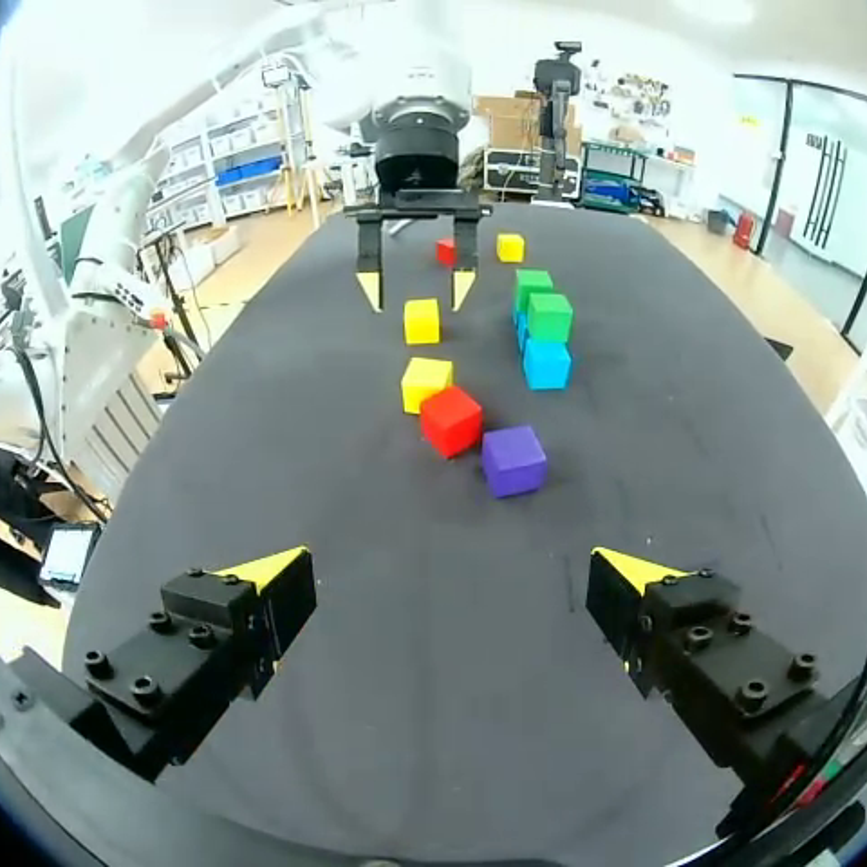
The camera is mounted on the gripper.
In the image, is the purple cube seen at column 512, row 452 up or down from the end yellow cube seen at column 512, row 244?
down
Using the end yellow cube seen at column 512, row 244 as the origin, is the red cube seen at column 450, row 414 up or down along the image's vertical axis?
down
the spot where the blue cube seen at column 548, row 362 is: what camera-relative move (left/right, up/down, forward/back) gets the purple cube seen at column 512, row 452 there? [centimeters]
3.6 right, 6.3 up and 6.6 forward
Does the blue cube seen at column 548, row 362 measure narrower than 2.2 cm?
No.
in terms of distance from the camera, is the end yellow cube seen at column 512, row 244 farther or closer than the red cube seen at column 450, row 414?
farther
